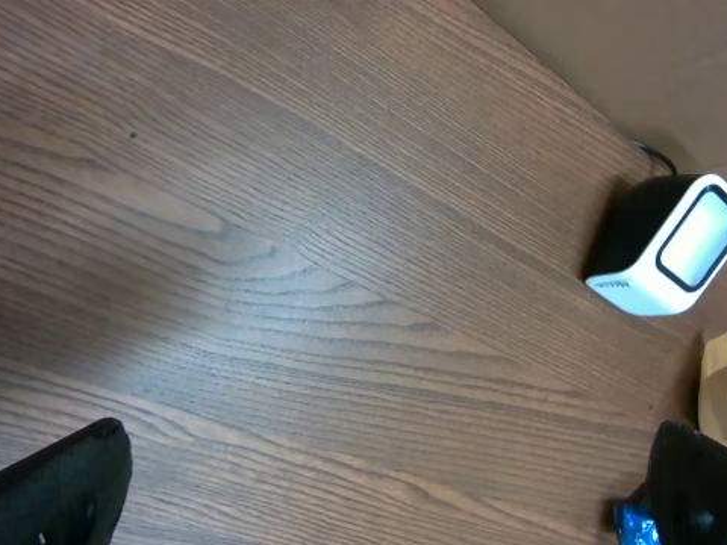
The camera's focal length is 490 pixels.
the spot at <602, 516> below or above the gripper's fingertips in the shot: Below
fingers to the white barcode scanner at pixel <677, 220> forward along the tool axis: 31.8 centimeters
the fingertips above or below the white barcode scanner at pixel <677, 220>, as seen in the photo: Below
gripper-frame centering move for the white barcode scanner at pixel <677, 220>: Right 24.8 centimeters, then down 6.7 centimeters
